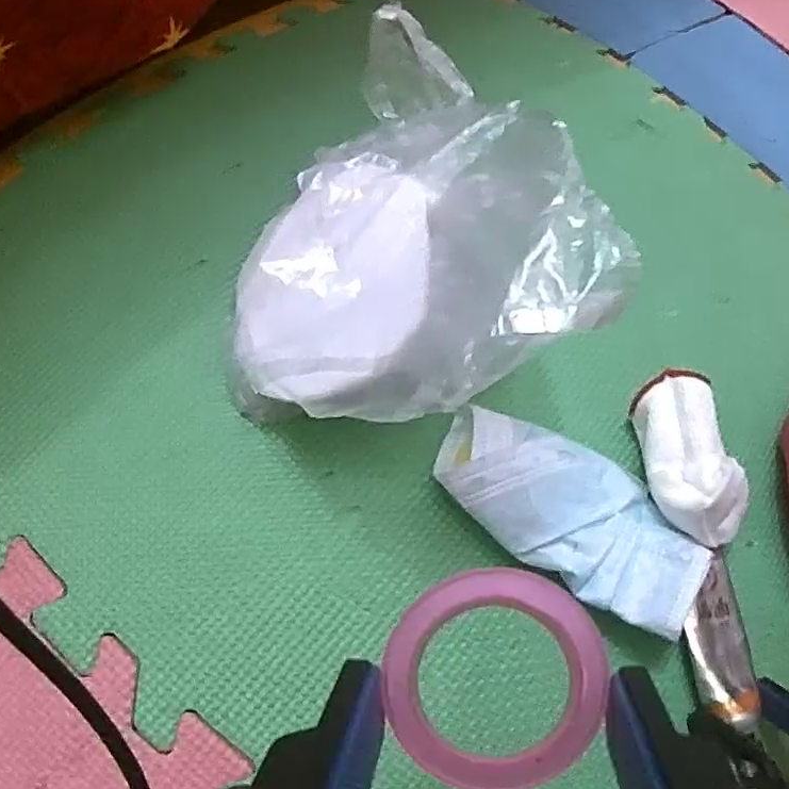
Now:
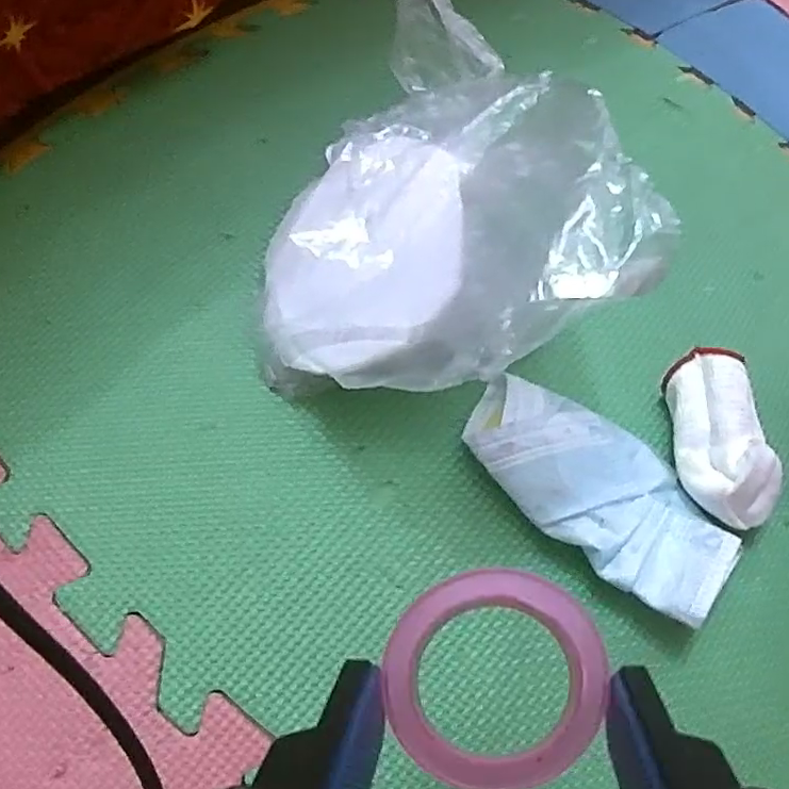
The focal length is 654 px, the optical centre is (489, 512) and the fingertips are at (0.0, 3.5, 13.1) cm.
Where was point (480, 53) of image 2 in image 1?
[451, 81]
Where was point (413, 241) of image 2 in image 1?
[380, 270]
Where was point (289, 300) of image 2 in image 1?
[259, 328]
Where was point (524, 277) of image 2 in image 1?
[487, 309]
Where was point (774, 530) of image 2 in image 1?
[739, 551]
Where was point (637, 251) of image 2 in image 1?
[596, 285]
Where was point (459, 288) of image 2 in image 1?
[424, 318]
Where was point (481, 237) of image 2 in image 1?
[447, 268]
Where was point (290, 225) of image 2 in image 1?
[261, 252]
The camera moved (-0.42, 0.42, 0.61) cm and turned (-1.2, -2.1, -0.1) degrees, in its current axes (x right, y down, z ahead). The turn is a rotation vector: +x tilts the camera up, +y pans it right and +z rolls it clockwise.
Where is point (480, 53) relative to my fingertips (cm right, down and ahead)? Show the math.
Match in image 1: (451, 81)
Lens distortion: too large to triangulate
Estimated depth: about 24.0 cm
Right of the camera: about -0.4 cm
Down from the camera: about -20.6 cm
From the fingertips = (right, down, depth) - fingertips = (-0.4, -20.6, 24.0) - (0.0, 3.5, 13.1) = (-0.4, -24.1, 10.9) cm
Between the fingers? no
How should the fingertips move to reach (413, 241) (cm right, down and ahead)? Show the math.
Match in image 1: (380, 270)
Lens distortion: too large to triangulate
Estimated depth: about 21.7 cm
Right of the camera: about -2.7 cm
Down from the camera: about -9.7 cm
From the fingertips = (right, down, depth) - fingertips = (-2.7, -9.7, 21.7) - (0.0, 3.5, 13.1) = (-2.7, -13.2, 8.6) cm
Between the fingers? no
